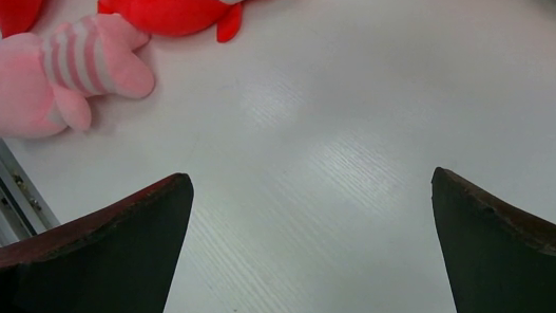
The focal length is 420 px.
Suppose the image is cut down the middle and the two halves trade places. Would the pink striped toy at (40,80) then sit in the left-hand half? no
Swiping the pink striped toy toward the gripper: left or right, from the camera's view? right
